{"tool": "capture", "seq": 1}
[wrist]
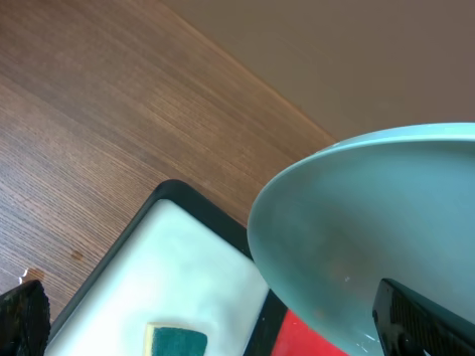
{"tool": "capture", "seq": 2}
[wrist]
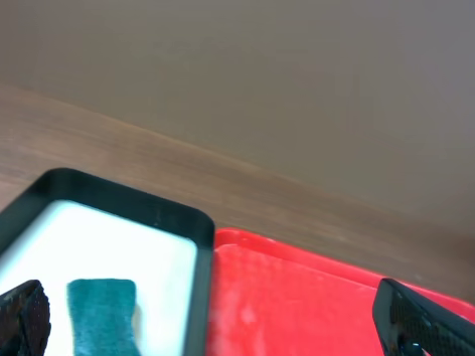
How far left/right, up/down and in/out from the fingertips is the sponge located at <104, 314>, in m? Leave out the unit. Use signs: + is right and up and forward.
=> [-0.076, -0.115, 0.095]
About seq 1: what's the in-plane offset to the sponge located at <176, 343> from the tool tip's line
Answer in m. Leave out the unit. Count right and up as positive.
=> [-0.031, -0.187]
